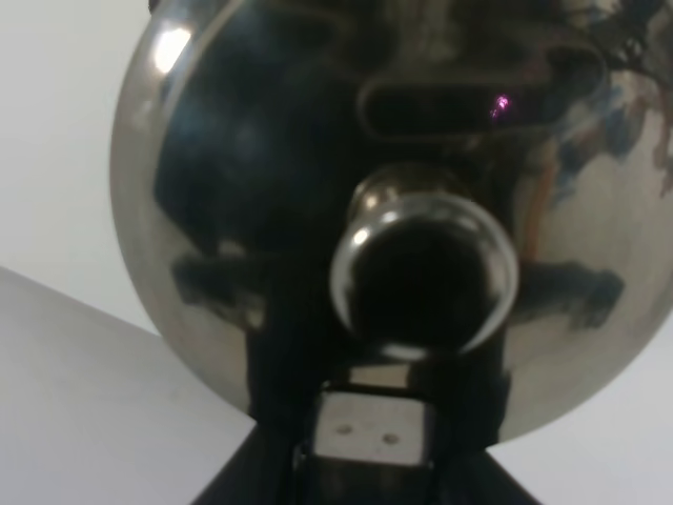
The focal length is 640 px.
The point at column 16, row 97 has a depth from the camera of 11 in.
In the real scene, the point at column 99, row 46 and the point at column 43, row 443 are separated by 11 in, point to point.
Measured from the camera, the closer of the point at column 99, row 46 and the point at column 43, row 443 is the point at column 99, row 46.
